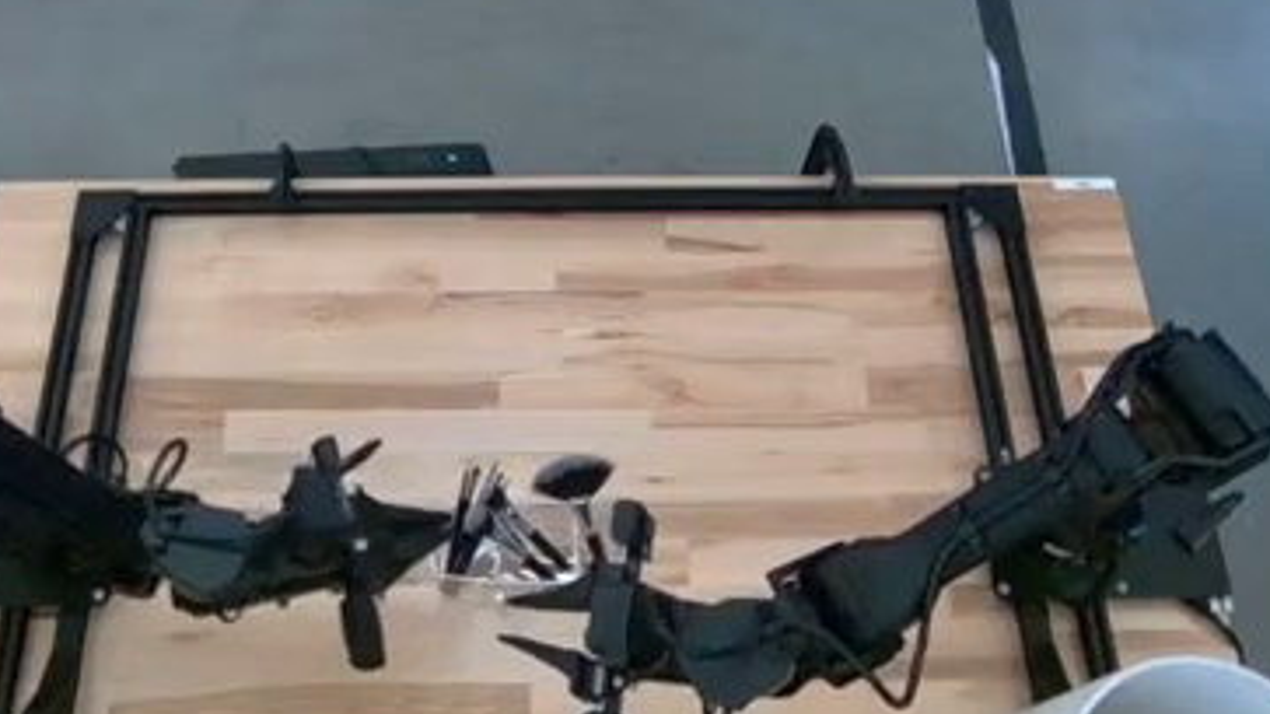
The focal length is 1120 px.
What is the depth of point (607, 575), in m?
0.774
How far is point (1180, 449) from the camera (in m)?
0.694
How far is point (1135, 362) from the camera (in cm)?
67.2
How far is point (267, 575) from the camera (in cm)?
83.4
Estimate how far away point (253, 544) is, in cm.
84.1
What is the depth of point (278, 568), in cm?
83.0
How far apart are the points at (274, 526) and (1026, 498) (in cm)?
52.6
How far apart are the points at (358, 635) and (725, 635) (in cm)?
28.2
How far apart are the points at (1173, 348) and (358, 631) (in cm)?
57.1
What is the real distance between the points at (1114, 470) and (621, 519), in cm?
30.9
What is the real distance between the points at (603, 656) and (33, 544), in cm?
49.4
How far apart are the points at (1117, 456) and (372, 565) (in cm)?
51.2
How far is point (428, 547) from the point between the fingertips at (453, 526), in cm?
2.8
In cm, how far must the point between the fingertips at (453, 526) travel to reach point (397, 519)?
4.6
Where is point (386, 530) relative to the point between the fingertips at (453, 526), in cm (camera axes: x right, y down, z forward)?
-5.3, 0.3, -0.1
